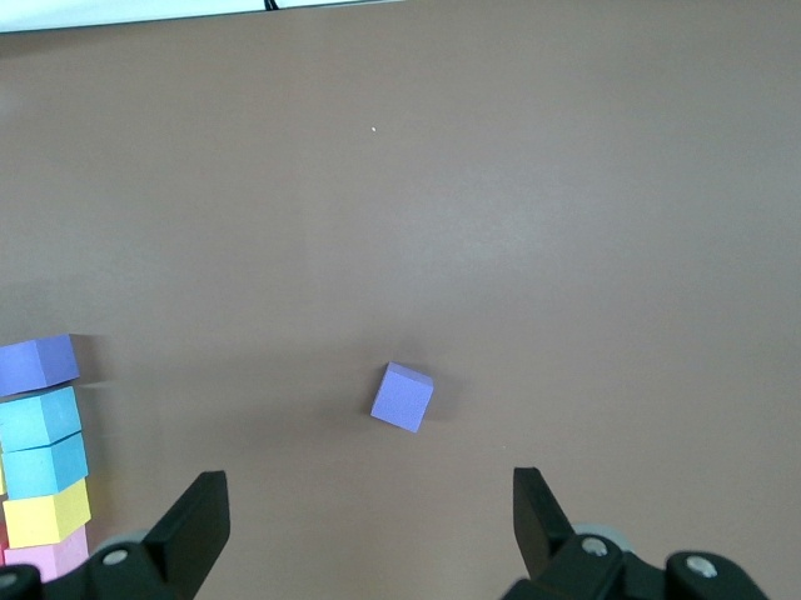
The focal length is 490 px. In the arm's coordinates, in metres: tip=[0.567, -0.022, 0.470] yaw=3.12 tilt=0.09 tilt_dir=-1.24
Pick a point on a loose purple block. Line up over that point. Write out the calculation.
Loose purple block: pixel (401, 398)
Where the gripper would land: (403, 335)
Error right in the picture ≈ -0.002 m
Error up in the picture ≈ -0.070 m
Picture right, in the arm's axes = (cos(yaw), sin(yaw)) = (cos(3.12), sin(3.12)) = (-1.000, 0.022)
Picture up, in the arm's axes = (-sin(yaw), cos(yaw)) = (-0.022, -1.000)
Move = error right * picture right + error up * picture up = -0.002 * (-1.000, 0.022) + (-0.070) * (-0.022, -1.000) = (0.004, 0.070) m
Goal = tip + move = (0.567, -0.022) + (0.004, 0.070) = (0.571, 0.048) m
Length of the move = sqrt(0.004^2 + 0.070^2) = 0.070 m
Lined up already (within 0.02 m)? 0.070 >= 0.02, so no
